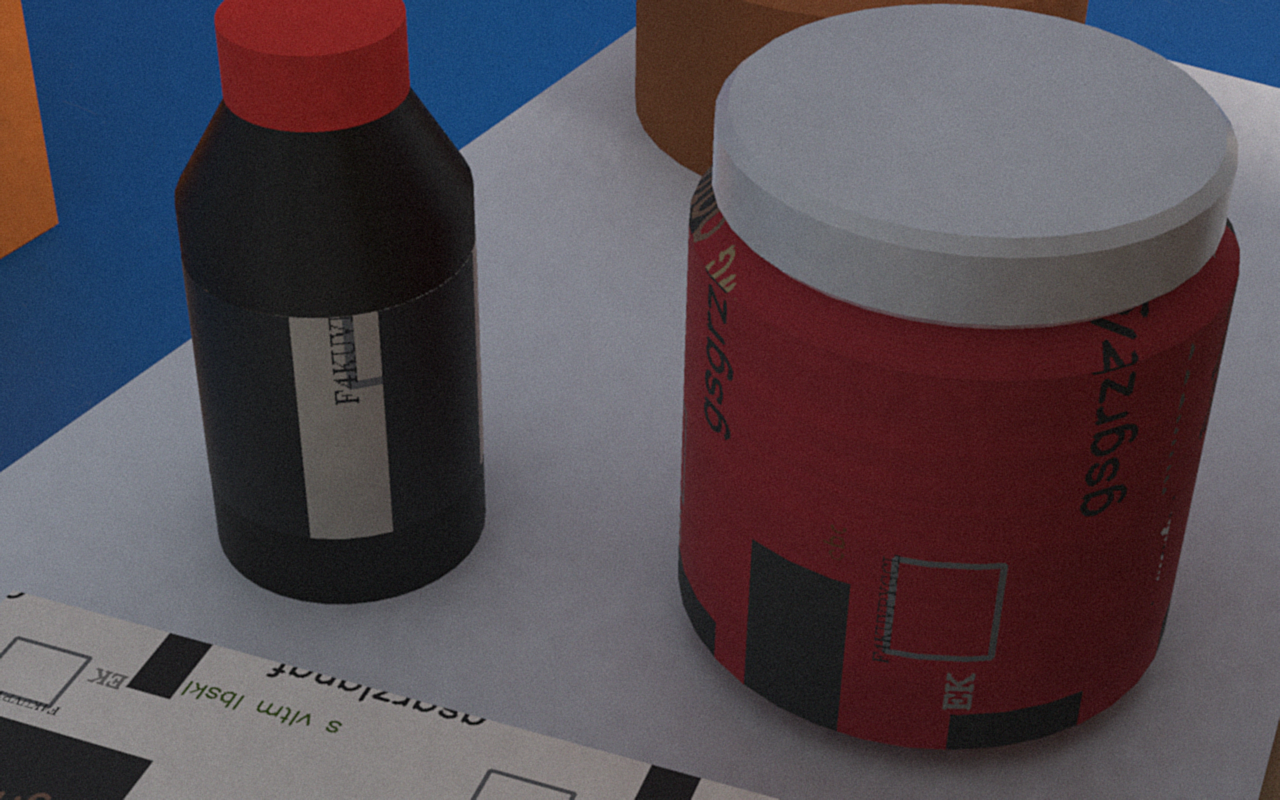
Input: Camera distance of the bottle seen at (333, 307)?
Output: 337 mm
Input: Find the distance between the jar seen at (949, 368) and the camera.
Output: 296 mm
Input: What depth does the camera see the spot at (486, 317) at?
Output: 448 mm
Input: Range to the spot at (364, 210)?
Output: 333 mm
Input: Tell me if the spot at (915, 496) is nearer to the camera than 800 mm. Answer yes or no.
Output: Yes
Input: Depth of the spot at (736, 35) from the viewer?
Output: 471 mm
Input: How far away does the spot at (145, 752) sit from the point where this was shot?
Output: 312 mm
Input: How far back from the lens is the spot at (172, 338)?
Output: 1551 mm
